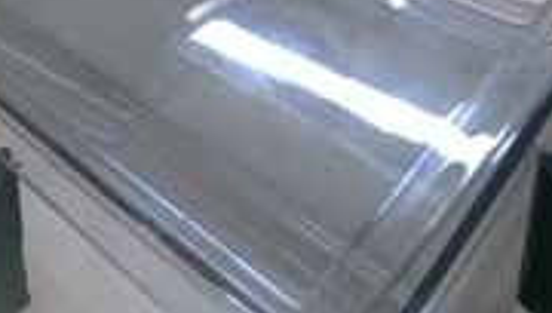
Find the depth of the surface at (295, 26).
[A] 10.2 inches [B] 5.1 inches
A
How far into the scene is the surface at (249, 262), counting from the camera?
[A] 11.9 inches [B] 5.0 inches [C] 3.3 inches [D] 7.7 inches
D
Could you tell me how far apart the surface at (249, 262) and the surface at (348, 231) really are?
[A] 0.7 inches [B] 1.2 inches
B
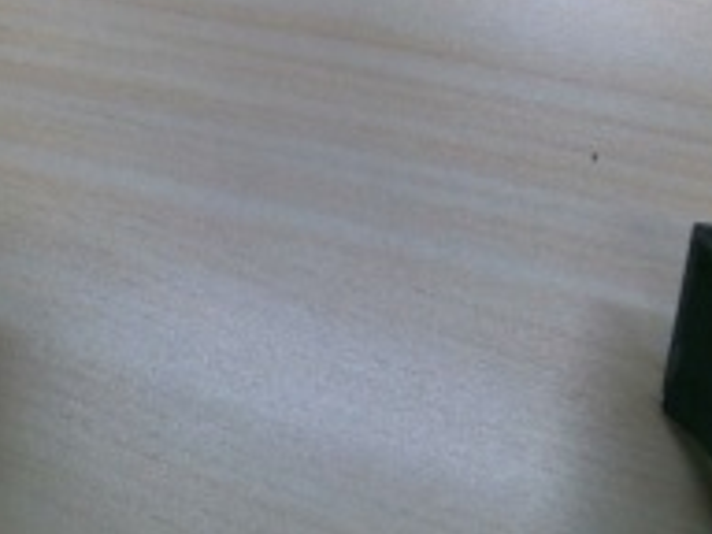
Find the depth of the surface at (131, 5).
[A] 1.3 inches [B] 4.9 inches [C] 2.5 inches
B
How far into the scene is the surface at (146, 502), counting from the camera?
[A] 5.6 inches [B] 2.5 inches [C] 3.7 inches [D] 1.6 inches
C
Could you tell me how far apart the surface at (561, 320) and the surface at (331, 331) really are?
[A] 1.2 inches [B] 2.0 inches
A
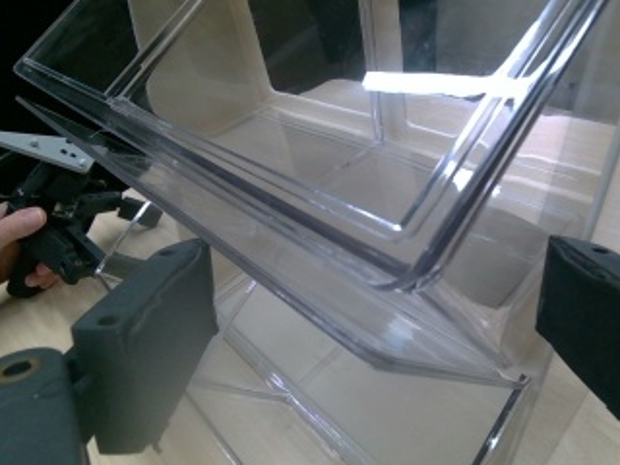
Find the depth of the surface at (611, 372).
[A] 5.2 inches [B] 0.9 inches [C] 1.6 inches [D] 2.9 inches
D
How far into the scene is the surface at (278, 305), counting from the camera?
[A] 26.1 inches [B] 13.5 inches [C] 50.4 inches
B
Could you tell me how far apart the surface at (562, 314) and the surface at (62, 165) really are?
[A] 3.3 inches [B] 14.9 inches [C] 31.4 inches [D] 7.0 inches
B
